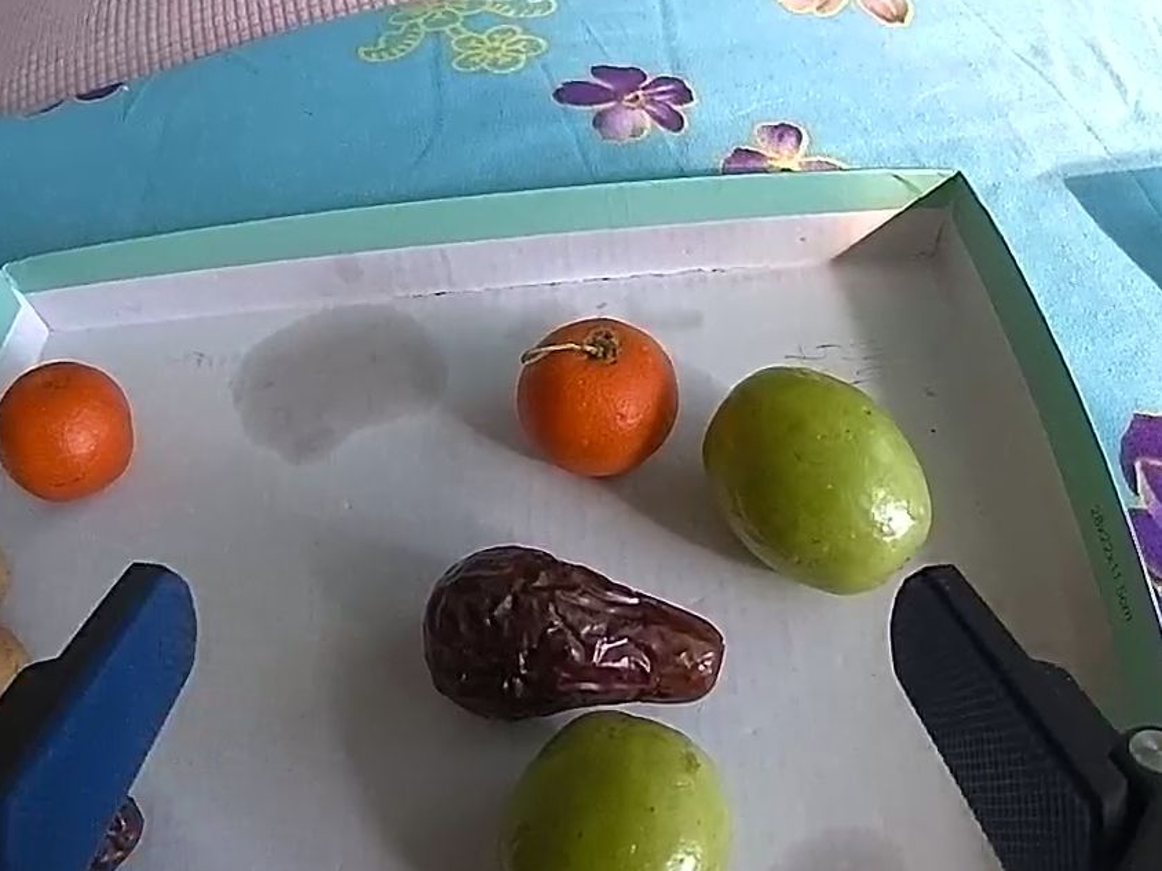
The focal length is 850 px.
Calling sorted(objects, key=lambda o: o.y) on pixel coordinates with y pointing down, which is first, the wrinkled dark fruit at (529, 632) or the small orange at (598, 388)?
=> The small orange
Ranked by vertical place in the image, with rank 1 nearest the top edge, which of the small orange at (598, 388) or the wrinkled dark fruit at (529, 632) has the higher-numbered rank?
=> The wrinkled dark fruit
